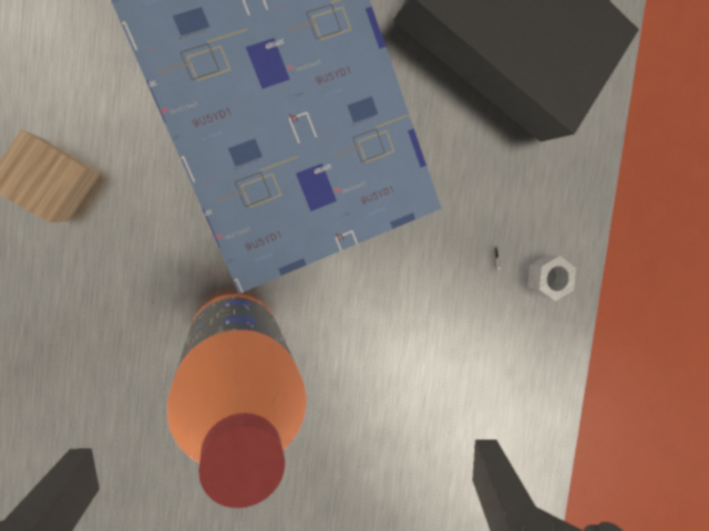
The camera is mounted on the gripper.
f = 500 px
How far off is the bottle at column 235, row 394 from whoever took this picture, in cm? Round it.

20 cm

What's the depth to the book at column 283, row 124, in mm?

349 mm

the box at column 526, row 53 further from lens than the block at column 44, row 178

Yes

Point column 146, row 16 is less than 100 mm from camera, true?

No

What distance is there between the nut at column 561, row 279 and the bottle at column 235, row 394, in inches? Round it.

12 in

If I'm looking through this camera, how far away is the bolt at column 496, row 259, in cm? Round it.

41 cm

